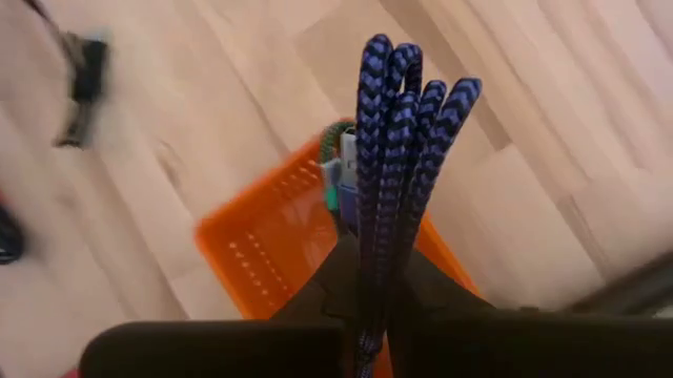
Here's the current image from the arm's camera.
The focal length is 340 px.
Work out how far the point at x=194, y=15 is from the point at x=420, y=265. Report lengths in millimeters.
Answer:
The distance is about 271 millimeters.
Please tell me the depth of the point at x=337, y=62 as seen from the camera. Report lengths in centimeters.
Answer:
Around 25.0 centimeters.
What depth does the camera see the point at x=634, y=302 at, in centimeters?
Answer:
About 21.7 centimeters.
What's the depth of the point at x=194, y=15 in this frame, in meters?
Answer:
Estimated at 0.263 meters.
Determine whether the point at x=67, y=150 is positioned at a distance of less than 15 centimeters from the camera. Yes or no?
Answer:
no
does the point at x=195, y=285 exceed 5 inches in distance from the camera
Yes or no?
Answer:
yes
